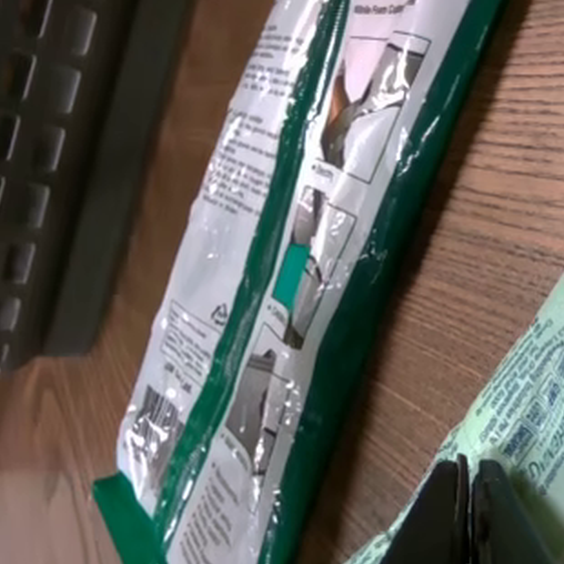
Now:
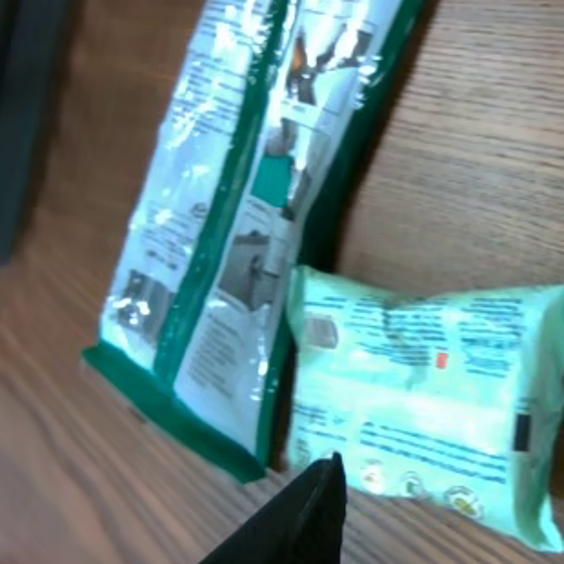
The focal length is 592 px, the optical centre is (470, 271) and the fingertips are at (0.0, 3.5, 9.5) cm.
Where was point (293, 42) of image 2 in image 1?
[333, 83]
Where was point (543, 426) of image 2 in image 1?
out of view
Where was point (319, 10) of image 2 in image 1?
[364, 33]
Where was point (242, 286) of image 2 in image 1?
[250, 431]
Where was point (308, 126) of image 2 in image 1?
[330, 201]
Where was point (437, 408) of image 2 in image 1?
out of view
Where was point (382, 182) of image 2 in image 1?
[435, 289]
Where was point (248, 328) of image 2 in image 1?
[247, 496]
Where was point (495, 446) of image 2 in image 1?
out of view
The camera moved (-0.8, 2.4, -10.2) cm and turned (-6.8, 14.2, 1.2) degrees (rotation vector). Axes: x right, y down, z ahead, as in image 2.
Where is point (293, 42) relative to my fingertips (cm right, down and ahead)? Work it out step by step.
Same point in image 1: (333, 83)
Lens distortion: small
Corrected for the turn = (333, 83) rotated by (6.8, -14.2, -1.2) degrees = (148, -17)
Parallax in x = 148 − 293 = -145 px
Pixels from centre = 148 − 470 = -322 px
Depth = (focal length × move right − pixels from centre × move ahead) / parallax = (592 × (-0.8) − (-322) × (-10.2)) / (-145) = (-473.6 − 3284.4) / (-145) = -3758 / (-145) = 25.9 cm
Right of the camera = (x − centre x) × depth / focal length = (293 − 470) × 25.9 / 592 = -7.7 cm
Down from the camera = (y − centre y) × depth / focal length = (42 − 271) × 25.9 / 592 = -10.0 cm
Offset = (right, down, depth) − fingertips = (-7.7, -10.0, 25.9) − (0.0, 3.5, 9.5) = (-7.7, -13.5, 16.4) cm
If I closed now, would that point be between the fingertips? no
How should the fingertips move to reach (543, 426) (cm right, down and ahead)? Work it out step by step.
Same point in image 1: out of view, so can't triangulate
Estimated depth ≈ 16.9 cm
Right of the camera = (x − centre x) × depth / focal length = (543 − 470) × 16.9 / 592 = 2.1 cm
Down from the camera = (y − centre y) × depth / focal length = (426 − 271) × 16.9 / 592 = 4.4 cm
Offset = (right, down, depth) − fingertips = (2.1, 4.4, 16.9) − (0.0, 3.5, 9.5) = (2.1, 0.9, 7.4) cm
If I closed now, would that point be between the fingertips? no
